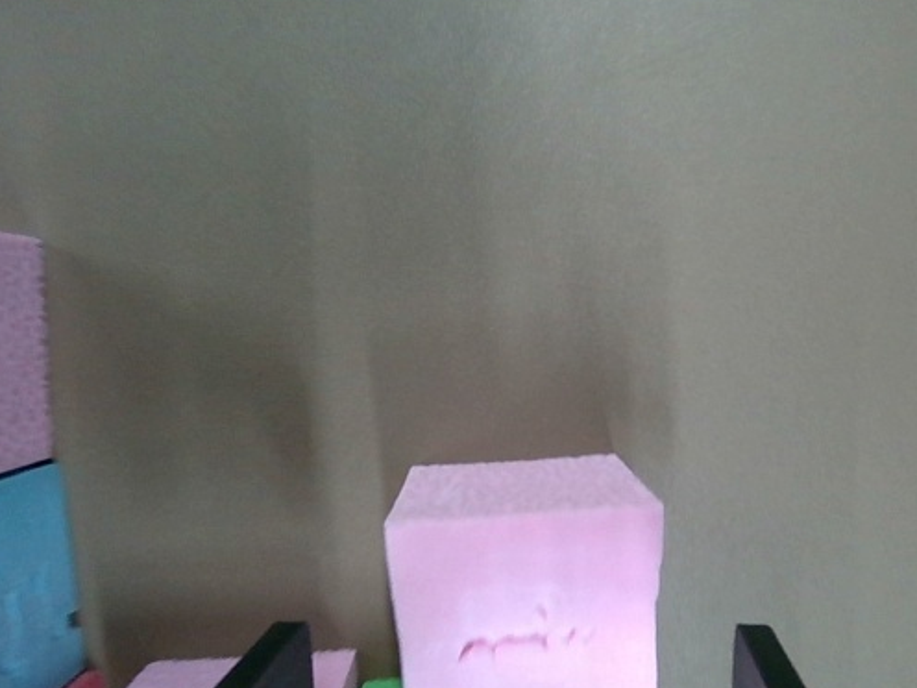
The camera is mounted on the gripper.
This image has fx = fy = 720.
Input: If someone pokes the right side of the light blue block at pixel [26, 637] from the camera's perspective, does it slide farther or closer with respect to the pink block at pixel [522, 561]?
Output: farther
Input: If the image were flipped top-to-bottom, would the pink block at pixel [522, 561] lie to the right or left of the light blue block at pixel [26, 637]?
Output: right
